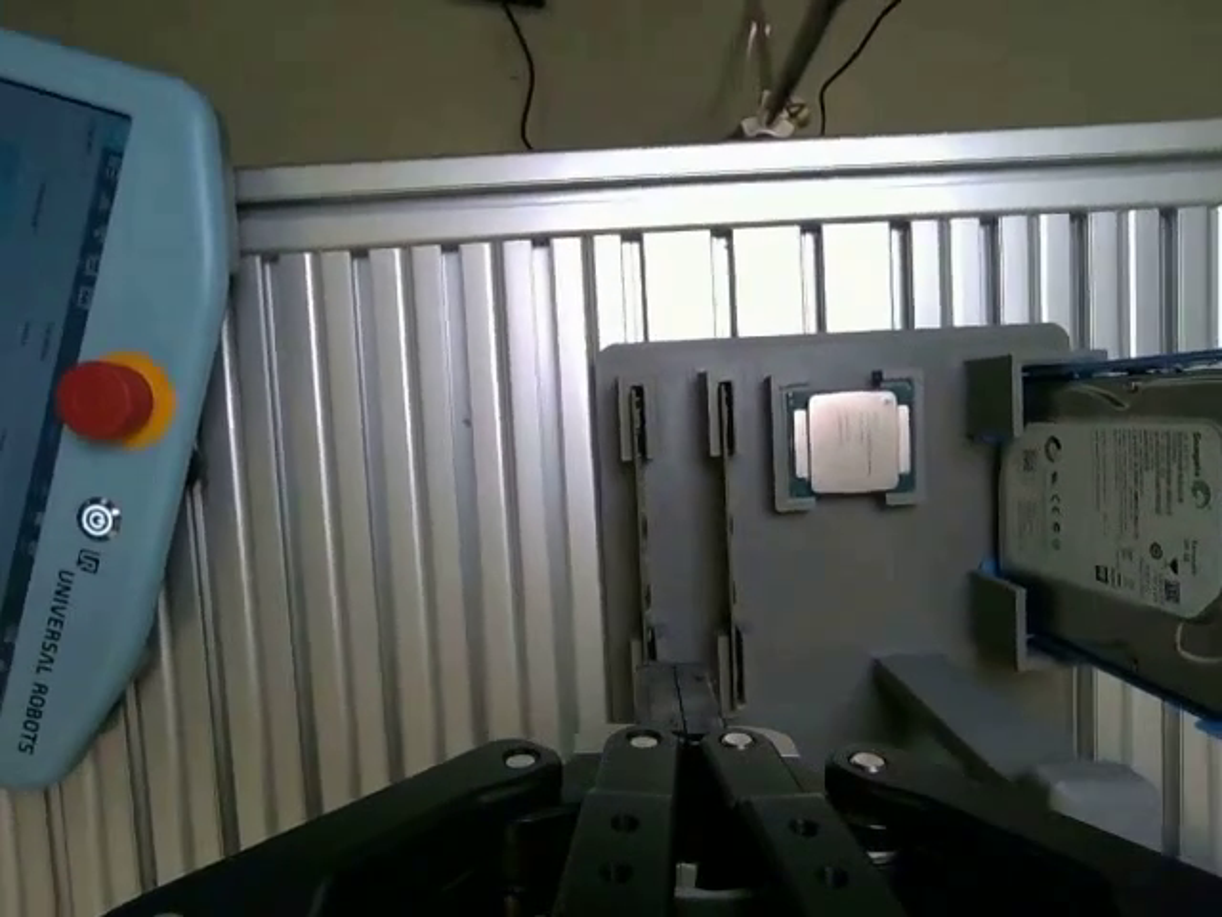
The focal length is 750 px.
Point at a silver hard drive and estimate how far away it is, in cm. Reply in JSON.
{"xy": [1116, 514], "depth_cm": 24.9}
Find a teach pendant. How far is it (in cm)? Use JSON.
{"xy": [86, 384], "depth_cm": 27.2}
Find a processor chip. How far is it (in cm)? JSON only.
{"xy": [850, 442], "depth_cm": 31.4}
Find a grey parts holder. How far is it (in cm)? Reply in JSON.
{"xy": [820, 610], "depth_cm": 33.1}
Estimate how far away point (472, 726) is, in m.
0.342
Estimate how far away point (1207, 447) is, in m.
0.211
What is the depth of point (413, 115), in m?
1.142
